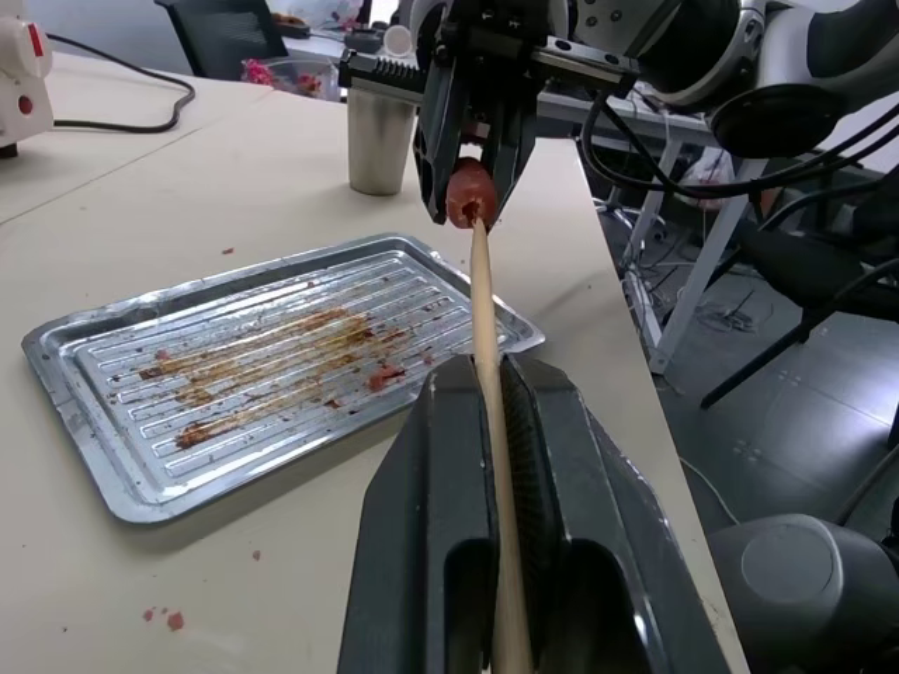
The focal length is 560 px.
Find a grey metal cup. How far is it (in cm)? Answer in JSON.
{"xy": [379, 120], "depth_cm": 44.3}
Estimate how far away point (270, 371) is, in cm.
27.0
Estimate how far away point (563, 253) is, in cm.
45.7
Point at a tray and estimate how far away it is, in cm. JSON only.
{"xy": [188, 389], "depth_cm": 25.1}
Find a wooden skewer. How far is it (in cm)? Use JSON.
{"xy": [507, 639], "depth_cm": 6.6}
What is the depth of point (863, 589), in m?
0.315
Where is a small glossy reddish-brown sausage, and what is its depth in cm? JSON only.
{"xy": [469, 190], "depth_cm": 18.4}
